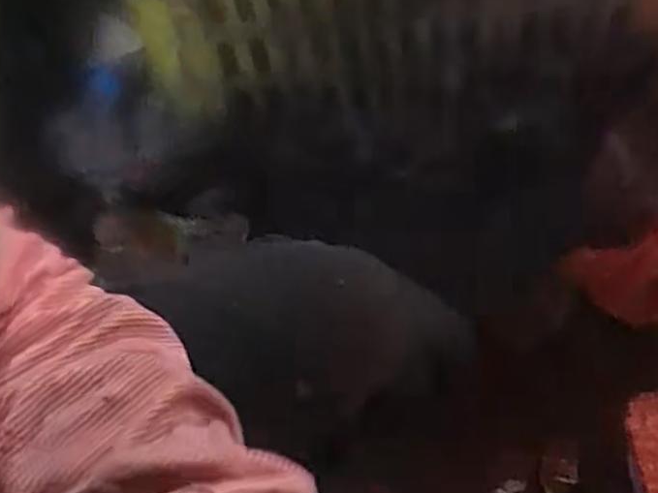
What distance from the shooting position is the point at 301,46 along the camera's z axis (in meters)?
0.709

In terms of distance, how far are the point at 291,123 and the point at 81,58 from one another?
0.238 meters

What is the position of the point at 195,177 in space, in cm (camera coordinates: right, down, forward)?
(-14.8, -7.8, 86.0)

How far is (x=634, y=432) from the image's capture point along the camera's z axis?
473 millimetres

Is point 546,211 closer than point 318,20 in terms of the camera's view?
No

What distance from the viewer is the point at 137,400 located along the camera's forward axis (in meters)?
0.303

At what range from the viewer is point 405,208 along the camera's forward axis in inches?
34.51

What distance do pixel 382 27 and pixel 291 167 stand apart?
209 millimetres

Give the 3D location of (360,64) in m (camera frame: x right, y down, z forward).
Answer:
(0.032, -0.181, 0.739)

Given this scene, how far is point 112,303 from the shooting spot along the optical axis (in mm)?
346

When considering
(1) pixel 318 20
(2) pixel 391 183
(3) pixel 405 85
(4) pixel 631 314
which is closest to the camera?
(4) pixel 631 314

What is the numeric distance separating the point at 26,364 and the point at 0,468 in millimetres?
40

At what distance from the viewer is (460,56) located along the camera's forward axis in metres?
0.701

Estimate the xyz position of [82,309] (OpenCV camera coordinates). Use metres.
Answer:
(-0.105, 0.027, 0.337)

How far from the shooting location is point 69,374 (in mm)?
312

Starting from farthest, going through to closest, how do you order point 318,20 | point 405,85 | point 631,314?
1. point 405,85
2. point 318,20
3. point 631,314

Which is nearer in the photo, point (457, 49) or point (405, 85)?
point (457, 49)

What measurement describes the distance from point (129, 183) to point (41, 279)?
0.547 metres

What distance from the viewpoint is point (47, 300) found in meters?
0.338

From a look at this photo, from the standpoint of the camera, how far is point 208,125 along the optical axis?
0.823m

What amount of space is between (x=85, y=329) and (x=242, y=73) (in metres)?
0.456

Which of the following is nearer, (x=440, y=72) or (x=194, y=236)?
(x=440, y=72)

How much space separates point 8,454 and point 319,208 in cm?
58.7
